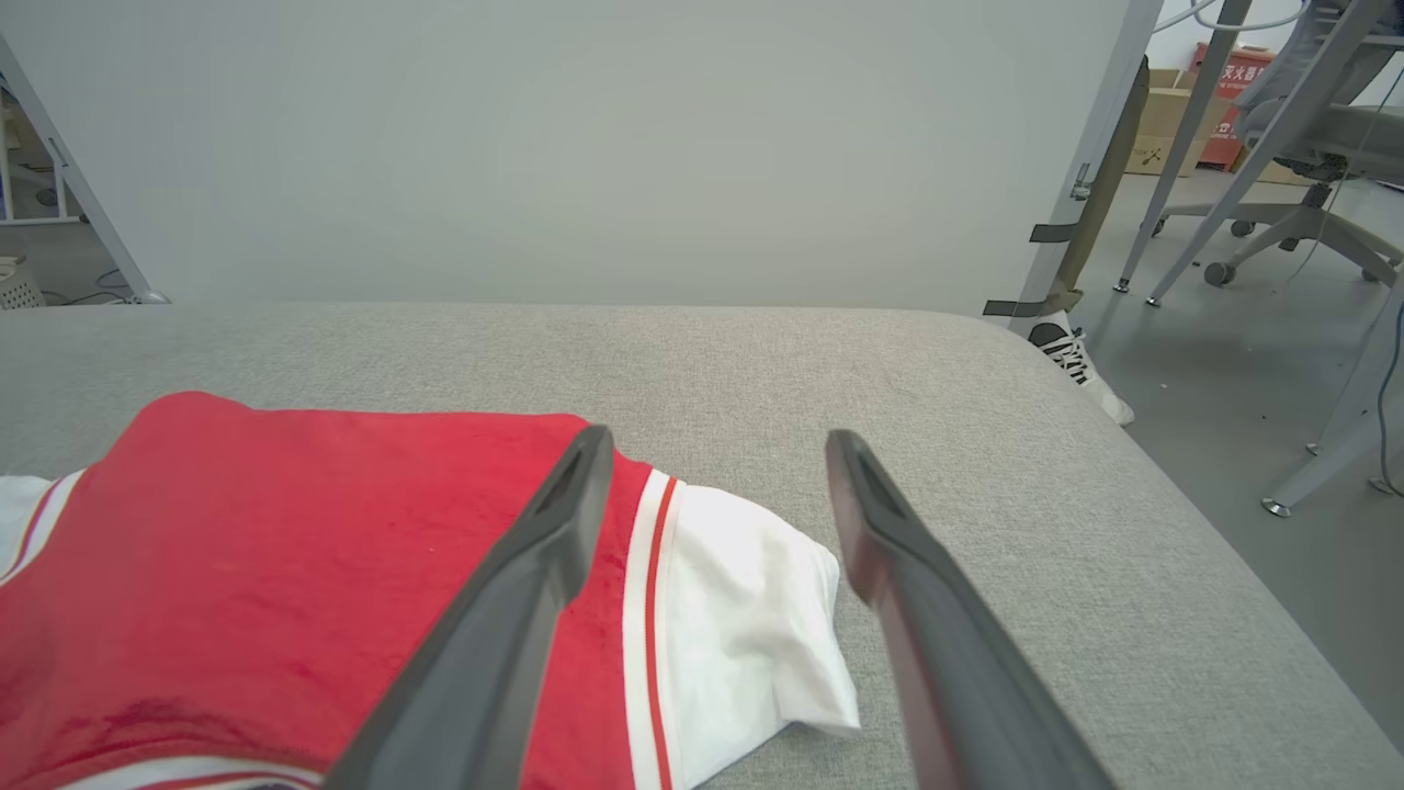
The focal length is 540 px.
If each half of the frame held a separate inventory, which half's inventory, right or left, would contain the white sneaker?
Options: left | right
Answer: right
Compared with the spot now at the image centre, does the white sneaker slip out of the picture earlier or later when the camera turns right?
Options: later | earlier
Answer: later
